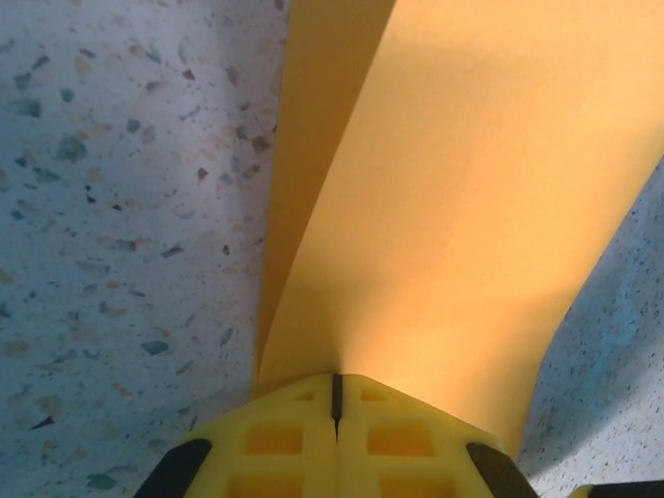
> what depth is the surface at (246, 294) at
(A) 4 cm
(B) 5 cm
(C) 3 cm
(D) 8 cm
D
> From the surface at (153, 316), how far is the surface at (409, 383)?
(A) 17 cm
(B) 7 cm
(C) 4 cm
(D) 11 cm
B
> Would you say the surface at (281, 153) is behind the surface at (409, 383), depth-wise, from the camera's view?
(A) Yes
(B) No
B
